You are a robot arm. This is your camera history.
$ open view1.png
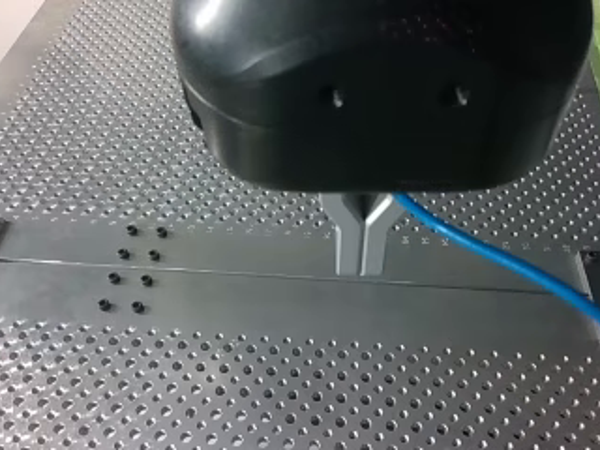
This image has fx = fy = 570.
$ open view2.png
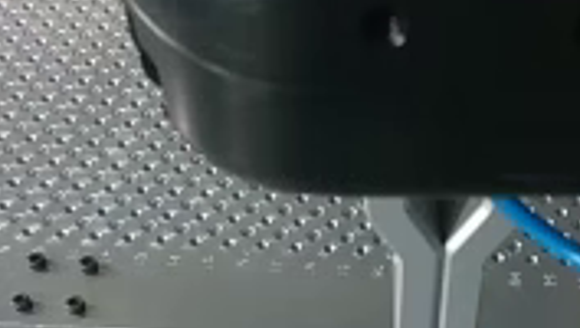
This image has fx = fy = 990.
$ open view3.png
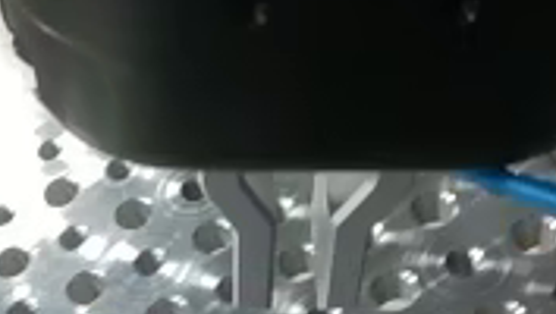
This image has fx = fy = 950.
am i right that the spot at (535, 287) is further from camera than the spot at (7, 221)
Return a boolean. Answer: False
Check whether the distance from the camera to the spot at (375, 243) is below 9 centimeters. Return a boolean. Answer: False
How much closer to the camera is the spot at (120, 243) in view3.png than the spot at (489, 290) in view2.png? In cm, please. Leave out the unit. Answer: 35.7
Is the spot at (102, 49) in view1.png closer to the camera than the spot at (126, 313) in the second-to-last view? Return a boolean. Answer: False
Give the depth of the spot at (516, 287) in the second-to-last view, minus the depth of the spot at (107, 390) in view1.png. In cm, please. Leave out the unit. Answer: 9.2
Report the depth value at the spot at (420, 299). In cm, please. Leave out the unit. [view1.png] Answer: 52.5
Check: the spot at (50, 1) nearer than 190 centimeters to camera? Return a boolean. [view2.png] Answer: True
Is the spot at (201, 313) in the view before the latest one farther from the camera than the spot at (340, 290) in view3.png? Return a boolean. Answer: True
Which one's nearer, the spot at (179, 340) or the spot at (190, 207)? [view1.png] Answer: spot at (179, 340)
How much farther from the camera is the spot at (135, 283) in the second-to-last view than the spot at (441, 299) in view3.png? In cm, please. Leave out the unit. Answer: 39.5
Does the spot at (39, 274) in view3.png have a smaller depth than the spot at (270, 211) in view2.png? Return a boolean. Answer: True
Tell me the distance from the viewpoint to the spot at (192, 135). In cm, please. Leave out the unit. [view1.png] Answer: 68.2
